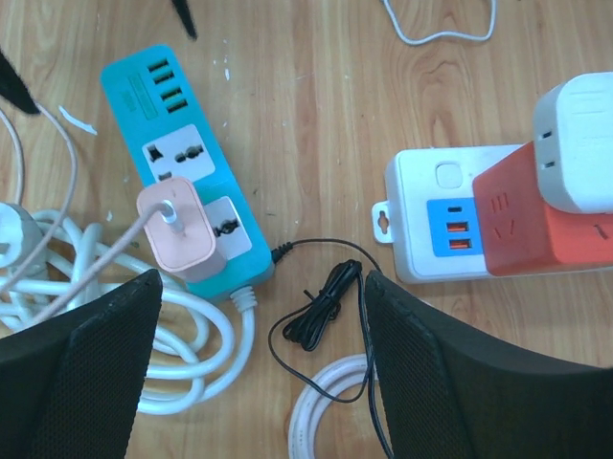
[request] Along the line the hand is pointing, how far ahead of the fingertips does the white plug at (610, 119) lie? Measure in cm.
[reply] Around 5.9 centimetres to go.
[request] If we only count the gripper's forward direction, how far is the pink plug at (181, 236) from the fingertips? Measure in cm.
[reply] Approx. 3.2 centimetres.
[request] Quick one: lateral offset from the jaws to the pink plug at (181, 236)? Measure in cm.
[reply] 3.6 centimetres to the left to line up with the pink plug at (181, 236).
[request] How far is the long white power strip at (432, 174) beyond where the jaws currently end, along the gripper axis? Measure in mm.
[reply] The long white power strip at (432, 174) is 100 millimetres ahead.
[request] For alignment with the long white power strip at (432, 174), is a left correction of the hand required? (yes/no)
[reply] No.
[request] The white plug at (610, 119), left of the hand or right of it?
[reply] The answer is right.
